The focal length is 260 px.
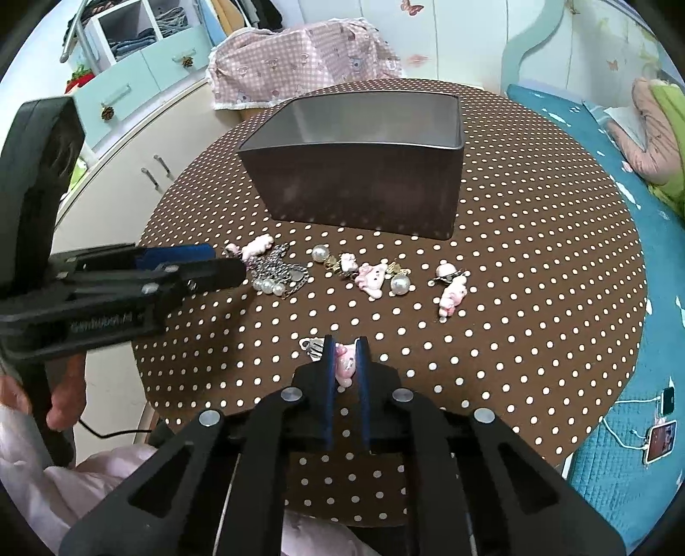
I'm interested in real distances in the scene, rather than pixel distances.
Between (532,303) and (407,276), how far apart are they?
81 mm

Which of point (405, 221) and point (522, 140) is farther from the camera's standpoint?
point (522, 140)

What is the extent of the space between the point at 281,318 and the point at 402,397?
10.2 cm

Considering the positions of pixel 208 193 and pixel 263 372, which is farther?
pixel 208 193

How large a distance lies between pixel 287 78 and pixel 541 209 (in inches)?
38.95

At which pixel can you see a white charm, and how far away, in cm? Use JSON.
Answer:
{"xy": [257, 247], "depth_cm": 18.3}

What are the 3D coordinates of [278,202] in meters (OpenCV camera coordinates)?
(-0.047, -0.057, 0.186)

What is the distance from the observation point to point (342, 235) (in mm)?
183

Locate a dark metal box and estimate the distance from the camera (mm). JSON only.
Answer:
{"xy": [364, 171], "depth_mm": 138}

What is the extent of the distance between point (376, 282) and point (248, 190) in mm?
173

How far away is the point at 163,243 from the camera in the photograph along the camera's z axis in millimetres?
232

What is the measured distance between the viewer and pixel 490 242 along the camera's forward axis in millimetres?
155

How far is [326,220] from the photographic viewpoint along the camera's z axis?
0.615 ft

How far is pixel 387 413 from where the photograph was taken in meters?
0.069

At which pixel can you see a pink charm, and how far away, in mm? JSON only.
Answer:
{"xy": [346, 364], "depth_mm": 130}

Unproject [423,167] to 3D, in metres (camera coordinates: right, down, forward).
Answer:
(0.042, -0.057, 0.123)

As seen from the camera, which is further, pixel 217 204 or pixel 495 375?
pixel 217 204

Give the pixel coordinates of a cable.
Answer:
(624,443)

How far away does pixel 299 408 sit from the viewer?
72 mm

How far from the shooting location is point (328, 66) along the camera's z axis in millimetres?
736

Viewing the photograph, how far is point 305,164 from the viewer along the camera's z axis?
0.147m
